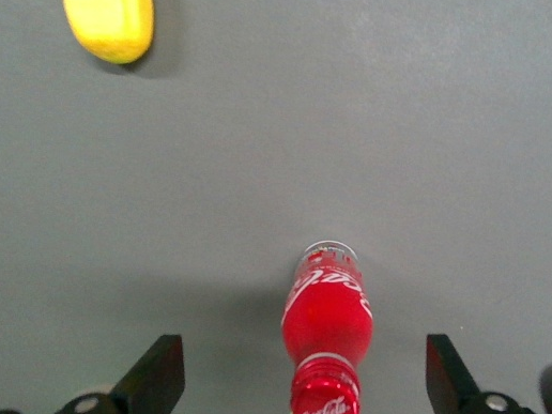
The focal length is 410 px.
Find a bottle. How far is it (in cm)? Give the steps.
Pixel: (326, 325)
Edges: (284, 340), (370, 340)
Span in the image = 370 - 284 = 86 px
True span: about 4.2 cm
Depth = focal length * true span / span in the image = 410 * 4.2 / 86 = 20.0 cm
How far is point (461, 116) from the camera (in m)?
0.32
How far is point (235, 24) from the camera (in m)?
0.31
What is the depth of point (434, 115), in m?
0.32
